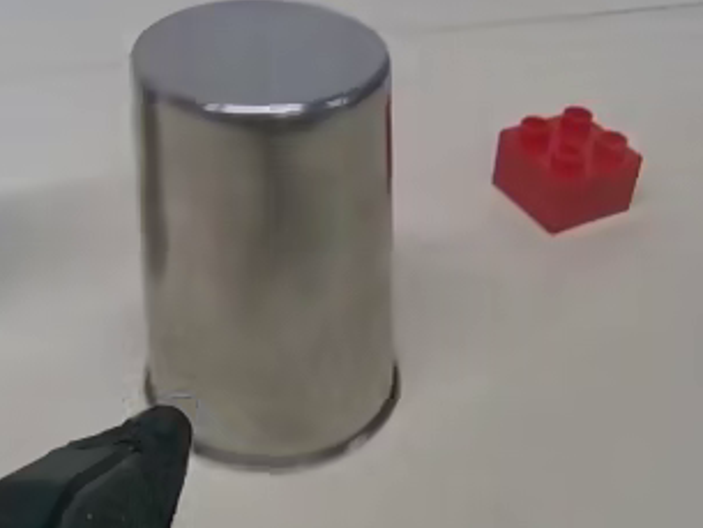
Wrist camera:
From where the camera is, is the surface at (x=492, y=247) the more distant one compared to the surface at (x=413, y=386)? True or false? true
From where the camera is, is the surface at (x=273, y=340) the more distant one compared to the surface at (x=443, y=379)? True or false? false
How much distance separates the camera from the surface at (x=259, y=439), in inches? around 7.5 inches
